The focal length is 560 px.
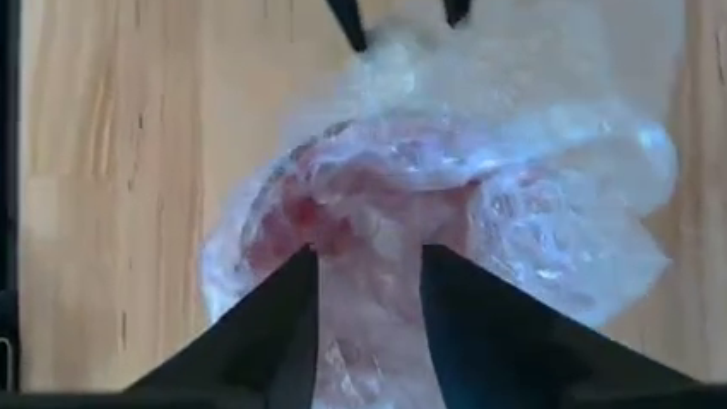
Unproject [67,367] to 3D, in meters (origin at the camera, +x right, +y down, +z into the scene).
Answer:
(-0.145, 0.080, 0.262)

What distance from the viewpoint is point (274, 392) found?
0.060 meters

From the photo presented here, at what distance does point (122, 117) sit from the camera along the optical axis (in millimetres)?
260

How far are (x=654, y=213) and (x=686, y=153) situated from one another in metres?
0.028

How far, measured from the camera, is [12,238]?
10.44 inches

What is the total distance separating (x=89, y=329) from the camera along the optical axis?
261 millimetres

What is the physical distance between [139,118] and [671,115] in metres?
0.236

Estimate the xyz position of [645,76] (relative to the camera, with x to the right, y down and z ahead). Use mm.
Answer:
(117, -54, 237)

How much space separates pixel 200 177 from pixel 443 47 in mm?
126

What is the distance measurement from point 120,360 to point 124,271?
0.043 m

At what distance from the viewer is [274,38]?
253 millimetres

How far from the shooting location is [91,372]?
26.1cm

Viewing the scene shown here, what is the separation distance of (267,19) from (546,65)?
126mm

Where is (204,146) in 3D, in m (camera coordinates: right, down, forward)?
(-0.075, -0.027, 0.256)

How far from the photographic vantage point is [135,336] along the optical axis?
0.851 feet

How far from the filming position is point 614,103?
238 mm

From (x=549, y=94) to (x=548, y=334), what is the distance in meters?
0.188

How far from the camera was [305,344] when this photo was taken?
8.2 cm
